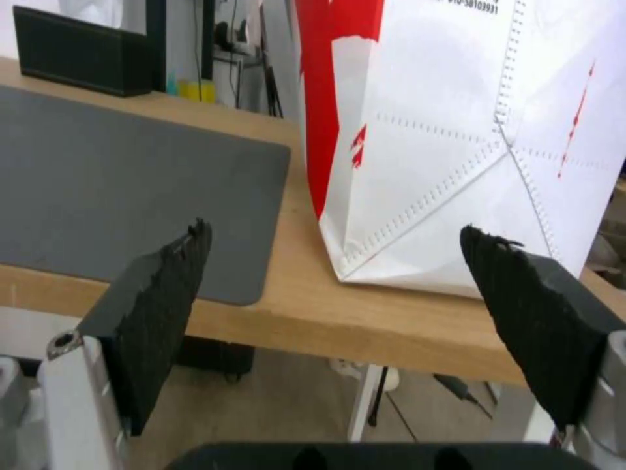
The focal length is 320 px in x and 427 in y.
So how far away from us is the surface at x=233, y=404 in this picture, in centimetres? Return JSON.
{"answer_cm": 109.6}
the depth at the surface at x=313, y=32, in centimetres? Return JSON.
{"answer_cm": 25.4}
How far is the surface at x=423, y=361 located from the surface at x=327, y=188, in centimetres? Return JSON.
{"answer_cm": 11.8}
From where the camera sits, does the surface at x=327, y=188 lie nearer than the surface at x=193, y=61? Return JSON.
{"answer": true}
Taking depth into account, what's the distance between the surface at x=313, y=32 and the surface at x=326, y=372, in centimetres? Return JSON.
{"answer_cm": 117.8}
